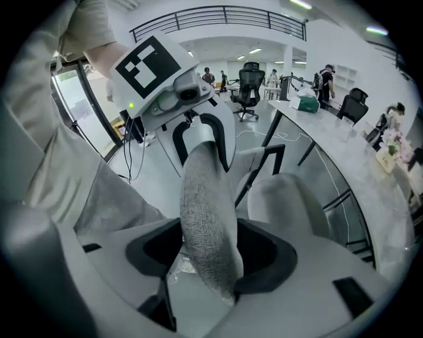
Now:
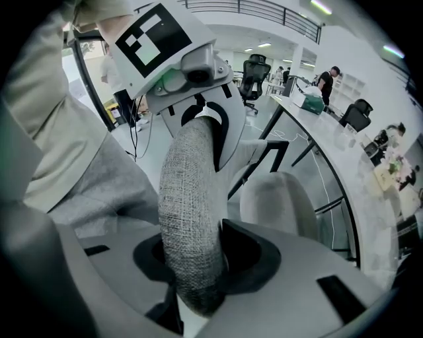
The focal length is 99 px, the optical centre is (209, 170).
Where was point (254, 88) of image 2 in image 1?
[252, 95]
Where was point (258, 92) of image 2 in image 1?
[256, 98]
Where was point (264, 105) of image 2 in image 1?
[263, 110]
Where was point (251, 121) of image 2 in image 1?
[253, 127]
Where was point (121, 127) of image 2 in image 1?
[129, 144]
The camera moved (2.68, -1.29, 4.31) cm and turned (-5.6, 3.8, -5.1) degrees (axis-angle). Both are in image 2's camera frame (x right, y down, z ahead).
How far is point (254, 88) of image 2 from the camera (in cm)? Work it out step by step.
In image 1: (252, 95)
Lens distortion: too large to triangulate
Depth ≈ 142.4 cm
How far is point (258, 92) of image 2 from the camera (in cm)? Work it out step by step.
In image 1: (256, 98)
Lens distortion: too large to triangulate
Depth ≈ 148.9 cm
